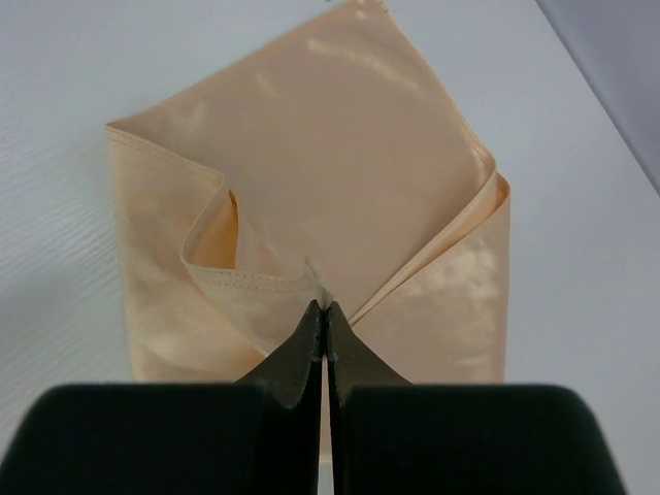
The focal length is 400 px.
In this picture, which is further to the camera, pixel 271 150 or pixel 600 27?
pixel 600 27

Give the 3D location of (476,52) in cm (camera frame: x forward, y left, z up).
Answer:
(34.7, -12.9, 17.1)

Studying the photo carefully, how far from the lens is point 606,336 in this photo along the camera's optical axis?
35.0cm

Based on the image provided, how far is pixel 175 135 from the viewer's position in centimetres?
24.9

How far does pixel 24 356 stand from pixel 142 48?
0.626ft

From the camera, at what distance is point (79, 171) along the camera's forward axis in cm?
22.8

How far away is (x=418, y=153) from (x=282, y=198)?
0.376 ft

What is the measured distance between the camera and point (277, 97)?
275mm

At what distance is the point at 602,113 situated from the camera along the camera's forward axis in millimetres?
392

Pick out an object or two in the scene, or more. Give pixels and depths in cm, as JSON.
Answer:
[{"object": "napkin", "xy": [339, 156], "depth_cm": 28.5}]

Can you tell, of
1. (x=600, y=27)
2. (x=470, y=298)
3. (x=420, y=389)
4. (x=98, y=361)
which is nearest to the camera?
(x=420, y=389)

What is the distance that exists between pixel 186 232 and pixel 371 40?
20.4cm

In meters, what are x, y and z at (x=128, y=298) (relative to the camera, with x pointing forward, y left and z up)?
(0.223, 0.111, -0.028)

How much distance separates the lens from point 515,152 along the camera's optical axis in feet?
1.131

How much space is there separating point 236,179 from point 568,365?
0.302m

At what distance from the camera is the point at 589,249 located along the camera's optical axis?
35.8 cm

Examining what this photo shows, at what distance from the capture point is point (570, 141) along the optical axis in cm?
37.1

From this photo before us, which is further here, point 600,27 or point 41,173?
point 600,27
